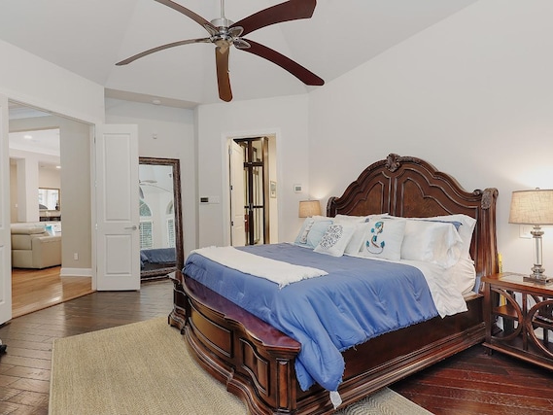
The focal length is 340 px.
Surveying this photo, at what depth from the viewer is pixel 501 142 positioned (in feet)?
9.66

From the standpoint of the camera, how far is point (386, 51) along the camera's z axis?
3.94m

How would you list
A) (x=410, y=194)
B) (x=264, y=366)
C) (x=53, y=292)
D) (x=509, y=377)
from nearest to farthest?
(x=264, y=366)
(x=509, y=377)
(x=410, y=194)
(x=53, y=292)

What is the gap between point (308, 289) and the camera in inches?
77.0

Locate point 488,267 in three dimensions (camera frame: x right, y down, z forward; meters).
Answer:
(1.83, 0.52, 2.95)

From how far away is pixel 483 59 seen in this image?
3.02 metres

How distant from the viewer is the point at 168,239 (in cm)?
580

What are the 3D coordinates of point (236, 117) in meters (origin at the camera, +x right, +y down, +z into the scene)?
(-0.65, -1.46, 5.49)

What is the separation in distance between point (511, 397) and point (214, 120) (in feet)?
16.5

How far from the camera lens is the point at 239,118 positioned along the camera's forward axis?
18.0 feet

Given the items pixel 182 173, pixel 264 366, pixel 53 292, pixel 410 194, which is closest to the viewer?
pixel 264 366

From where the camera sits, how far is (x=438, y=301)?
2500mm

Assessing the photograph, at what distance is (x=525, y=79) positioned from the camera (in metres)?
2.77

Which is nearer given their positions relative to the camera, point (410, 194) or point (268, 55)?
point (268, 55)

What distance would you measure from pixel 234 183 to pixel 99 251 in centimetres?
224

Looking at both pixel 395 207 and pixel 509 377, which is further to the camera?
pixel 395 207

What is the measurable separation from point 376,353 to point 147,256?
14.5 ft

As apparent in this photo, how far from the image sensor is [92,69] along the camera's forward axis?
4.50 metres

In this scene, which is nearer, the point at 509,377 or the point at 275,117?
the point at 509,377

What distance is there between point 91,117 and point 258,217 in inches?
134

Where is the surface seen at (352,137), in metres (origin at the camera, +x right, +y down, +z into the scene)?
(0.99, -0.92, 4.45)

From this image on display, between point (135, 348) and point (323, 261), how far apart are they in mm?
1720

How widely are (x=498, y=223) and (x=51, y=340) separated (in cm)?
409
